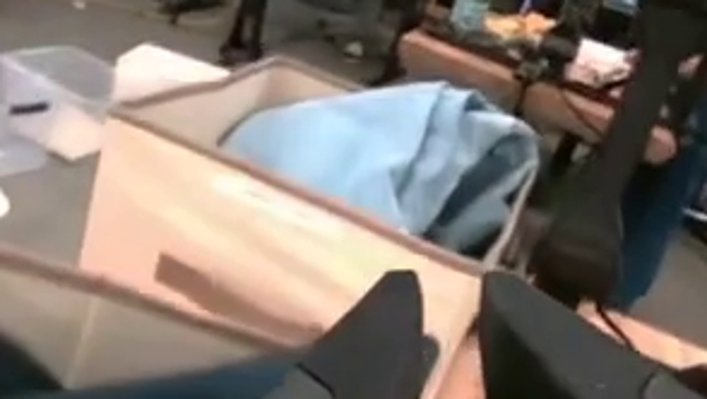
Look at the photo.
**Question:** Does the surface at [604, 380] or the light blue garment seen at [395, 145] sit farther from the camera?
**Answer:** the light blue garment seen at [395, 145]

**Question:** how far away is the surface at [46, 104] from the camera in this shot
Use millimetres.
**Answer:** about 2616 mm

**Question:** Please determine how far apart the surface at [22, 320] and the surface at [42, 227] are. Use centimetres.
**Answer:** about 214.0 cm

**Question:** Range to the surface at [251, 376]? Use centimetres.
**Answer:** about 30.9 cm

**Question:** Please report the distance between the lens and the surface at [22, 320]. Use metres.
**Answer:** about 0.350 m

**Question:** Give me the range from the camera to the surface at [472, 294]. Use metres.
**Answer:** about 0.513 m

